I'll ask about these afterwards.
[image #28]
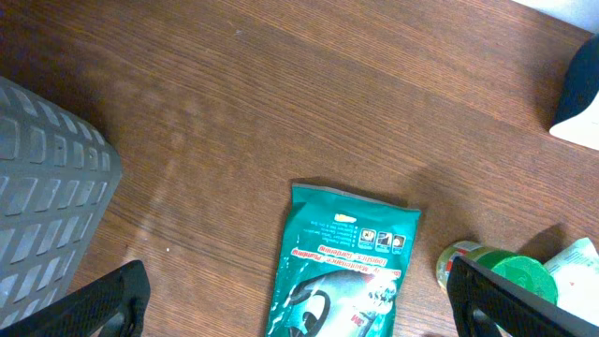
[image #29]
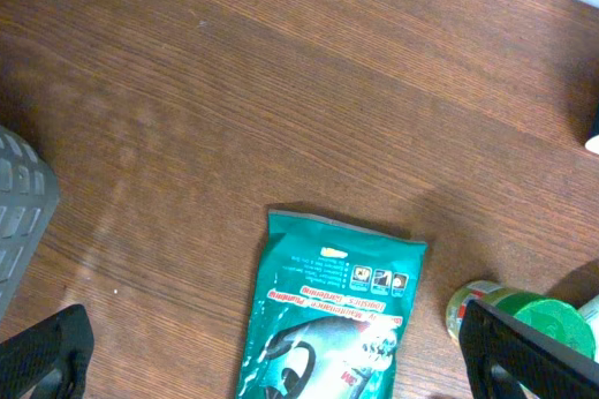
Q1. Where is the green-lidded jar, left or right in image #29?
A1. right

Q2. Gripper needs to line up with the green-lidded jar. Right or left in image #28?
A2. right

